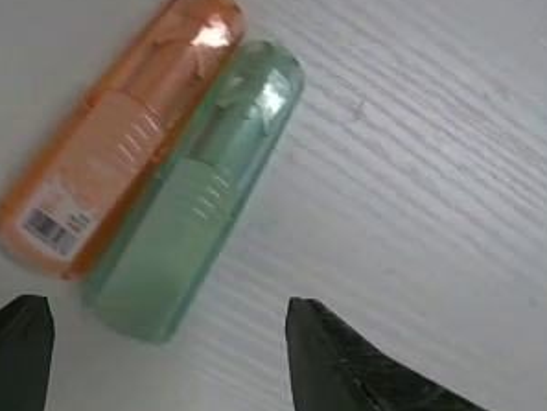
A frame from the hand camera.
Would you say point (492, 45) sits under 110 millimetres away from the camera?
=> No.
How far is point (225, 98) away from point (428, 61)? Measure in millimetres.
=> 61 millimetres.
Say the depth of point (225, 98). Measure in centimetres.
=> 18.7 centimetres.
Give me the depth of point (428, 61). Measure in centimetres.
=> 20.9 centimetres.
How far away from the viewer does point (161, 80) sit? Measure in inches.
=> 7.1 inches.
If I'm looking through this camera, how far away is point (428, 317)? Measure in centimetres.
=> 21.4 centimetres.
